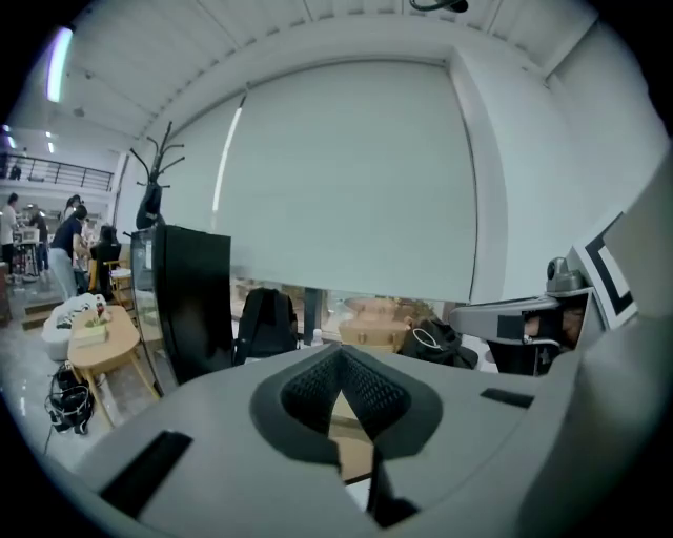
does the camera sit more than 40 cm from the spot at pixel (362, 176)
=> yes
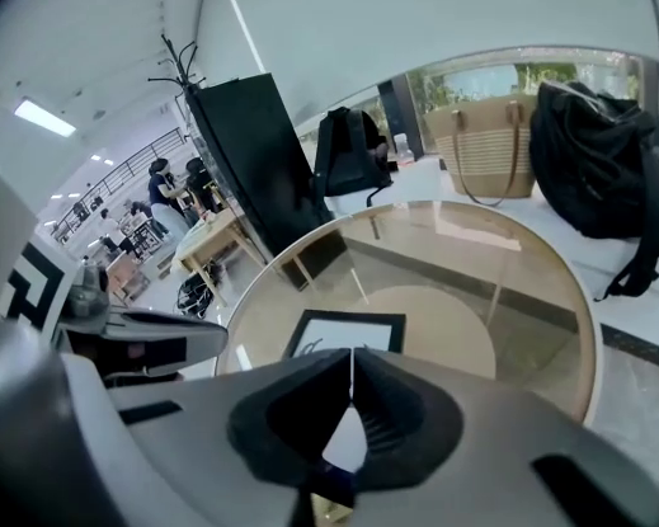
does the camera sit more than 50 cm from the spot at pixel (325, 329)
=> no
